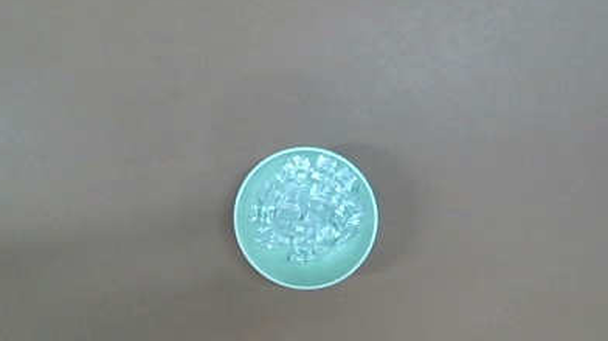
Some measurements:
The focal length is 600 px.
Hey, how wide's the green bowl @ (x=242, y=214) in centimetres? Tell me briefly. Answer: The estimated width of the green bowl @ (x=242, y=214) is 13.8 cm.
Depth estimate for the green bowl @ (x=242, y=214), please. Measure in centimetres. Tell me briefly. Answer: The estimated depth of the green bowl @ (x=242, y=214) from the camera is 57.2 cm.
